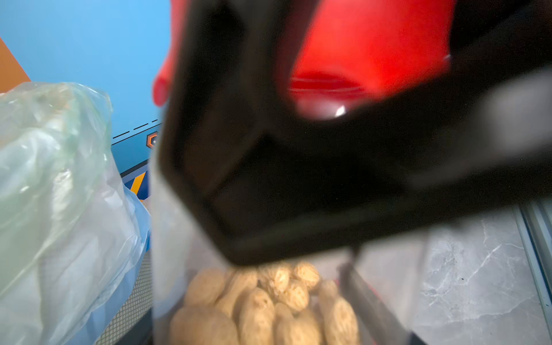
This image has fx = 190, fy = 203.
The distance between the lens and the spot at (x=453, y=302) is 10.8 in.
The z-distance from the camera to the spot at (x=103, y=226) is 5.5 in.
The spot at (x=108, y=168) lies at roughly 5.3 in from the camera.
